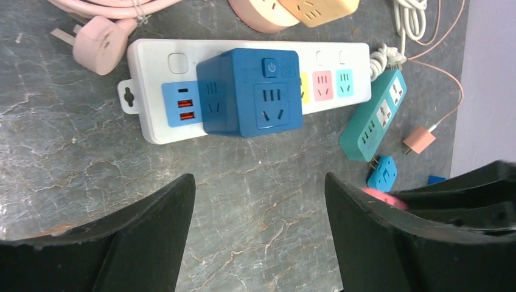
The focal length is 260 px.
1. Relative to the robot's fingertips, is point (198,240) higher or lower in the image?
Lower.
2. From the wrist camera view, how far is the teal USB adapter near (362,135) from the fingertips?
10.3 inches.
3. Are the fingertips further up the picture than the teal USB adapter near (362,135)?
No.
